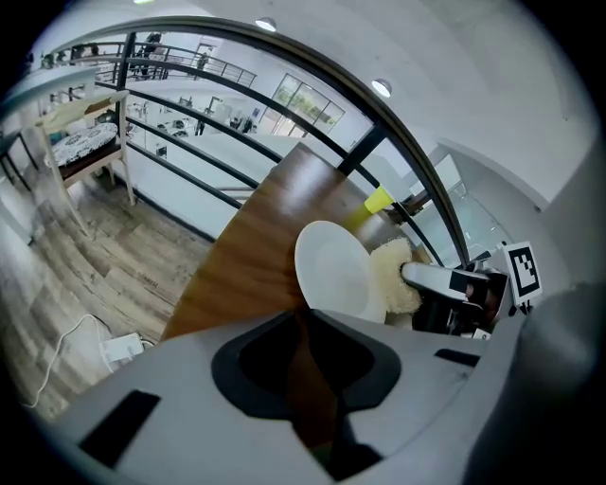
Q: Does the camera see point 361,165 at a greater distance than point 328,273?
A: yes
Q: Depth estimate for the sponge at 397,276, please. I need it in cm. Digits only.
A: 14.0
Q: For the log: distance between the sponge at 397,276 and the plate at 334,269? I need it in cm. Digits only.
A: 7.1
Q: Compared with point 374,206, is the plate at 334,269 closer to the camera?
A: yes
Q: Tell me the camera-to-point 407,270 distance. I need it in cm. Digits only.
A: 13.2
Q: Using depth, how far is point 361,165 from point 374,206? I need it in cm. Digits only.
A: 23.3
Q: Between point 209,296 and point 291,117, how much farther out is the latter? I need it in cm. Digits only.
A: 33.9
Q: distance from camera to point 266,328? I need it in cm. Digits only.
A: 8.2
